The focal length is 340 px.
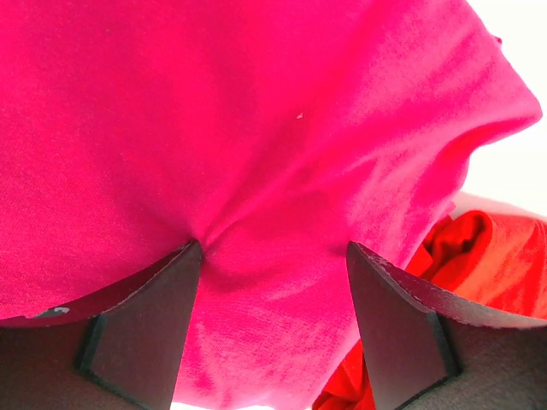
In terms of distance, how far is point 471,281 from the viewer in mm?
168

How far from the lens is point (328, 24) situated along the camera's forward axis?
11.9cm

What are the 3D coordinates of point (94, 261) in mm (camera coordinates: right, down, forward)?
(-70, 20, 134)

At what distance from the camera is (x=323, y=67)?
0.411 ft

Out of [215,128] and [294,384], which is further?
[294,384]

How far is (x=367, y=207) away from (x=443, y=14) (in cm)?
7.9

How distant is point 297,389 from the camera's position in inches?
7.12

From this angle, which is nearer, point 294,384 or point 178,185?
point 178,185

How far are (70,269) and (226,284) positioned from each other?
0.206ft

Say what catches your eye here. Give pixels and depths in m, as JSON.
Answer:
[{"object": "magenta cloth", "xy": [256, 128], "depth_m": 0.129}]

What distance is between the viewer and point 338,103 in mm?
127

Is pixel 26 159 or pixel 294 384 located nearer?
pixel 26 159

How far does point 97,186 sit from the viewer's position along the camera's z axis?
127 millimetres

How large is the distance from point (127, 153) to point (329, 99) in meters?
0.08

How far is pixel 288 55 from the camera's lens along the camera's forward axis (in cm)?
12.1

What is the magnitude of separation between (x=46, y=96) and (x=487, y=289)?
0.23 m

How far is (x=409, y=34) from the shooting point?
0.12m

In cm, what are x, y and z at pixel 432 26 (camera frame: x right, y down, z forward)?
(6.2, -6.9, 12.4)
